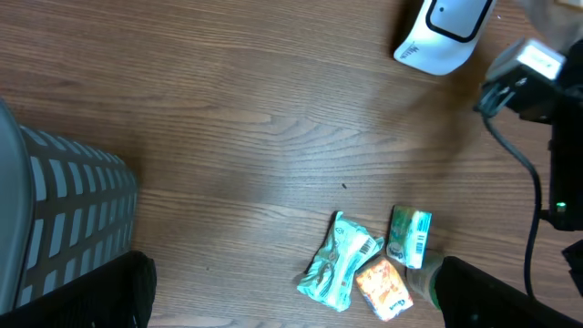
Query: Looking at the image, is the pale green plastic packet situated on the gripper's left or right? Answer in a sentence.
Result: To bring the tool in line with the pale green plastic packet, nudge it right.
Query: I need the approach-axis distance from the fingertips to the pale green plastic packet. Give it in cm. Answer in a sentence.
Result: The fingertips would draw level with the pale green plastic packet after a forward move of 23.7 cm.
